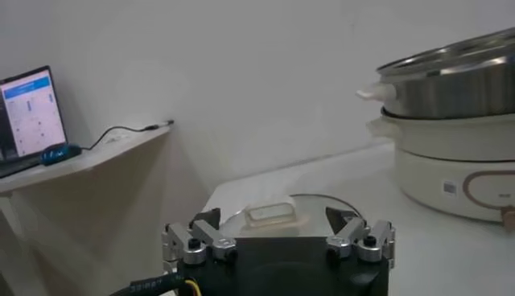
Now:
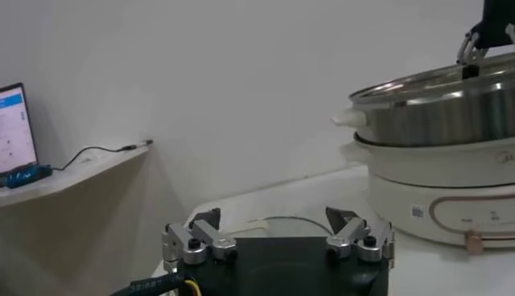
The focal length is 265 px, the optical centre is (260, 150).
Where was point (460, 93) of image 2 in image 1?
[503, 59]
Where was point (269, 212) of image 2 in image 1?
[291, 191]
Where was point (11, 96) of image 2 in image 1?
[39, 78]
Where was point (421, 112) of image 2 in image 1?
[456, 81]
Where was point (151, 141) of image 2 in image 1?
[172, 122]
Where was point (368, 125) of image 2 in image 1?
[397, 98]
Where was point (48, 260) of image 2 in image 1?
[81, 234]
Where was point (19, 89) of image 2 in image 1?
[46, 72]
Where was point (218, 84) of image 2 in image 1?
[237, 61]
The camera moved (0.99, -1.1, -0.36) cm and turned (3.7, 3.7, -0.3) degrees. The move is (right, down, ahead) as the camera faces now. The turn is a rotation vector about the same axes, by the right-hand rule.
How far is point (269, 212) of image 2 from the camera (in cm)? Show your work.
Same point in image 1: (291, 191)
Lens distortion: small
With the camera's turn undone = (291, 191) rotated by (-3.7, -3.7, 0.3) degrees = (274, 209)
Disparity in x = 274 - 269 = 5 px, too small to triangulate
Estimated depth ≈ 60.9 cm
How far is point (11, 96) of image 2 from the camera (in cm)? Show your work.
Same point in image 1: (39, 78)
Lens distortion: small
With the camera's turn undone = (39, 78) rotated by (-3.7, -3.7, 0.3) degrees = (13, 91)
Disparity in y = 91 - 96 = -5 px, too small to triangulate
Estimated depth ≈ 71.9 cm
